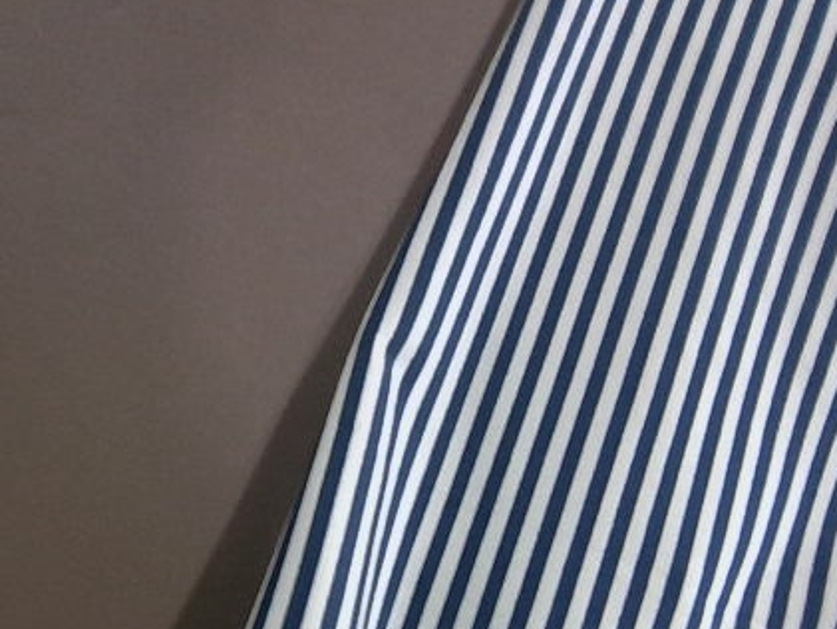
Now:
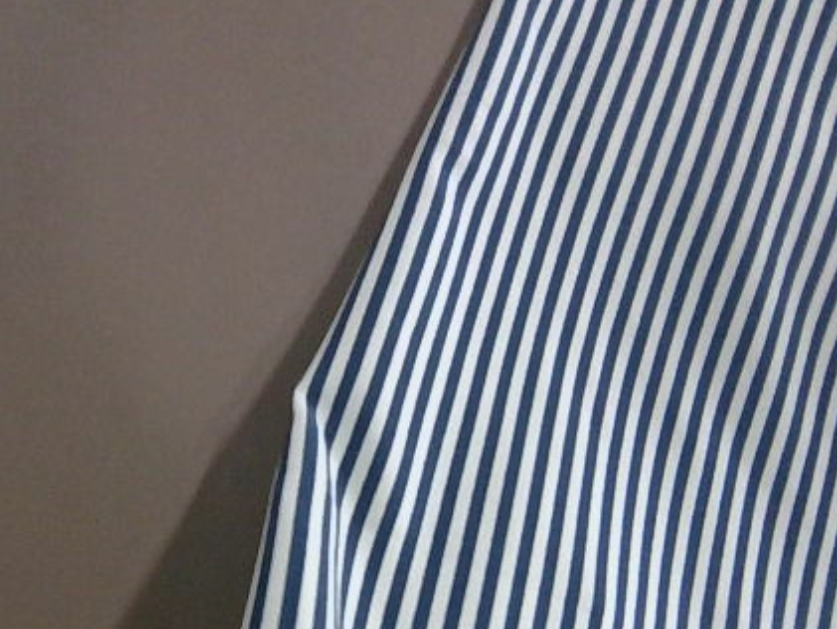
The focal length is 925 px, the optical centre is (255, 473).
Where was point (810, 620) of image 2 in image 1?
out of view
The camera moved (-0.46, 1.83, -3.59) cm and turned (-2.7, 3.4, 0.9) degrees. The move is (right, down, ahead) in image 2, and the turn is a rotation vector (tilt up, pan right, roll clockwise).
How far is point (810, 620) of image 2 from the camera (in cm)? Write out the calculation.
Match in image 1: out of view, so can't triangulate
Depth by eye ≈ 25.7 cm
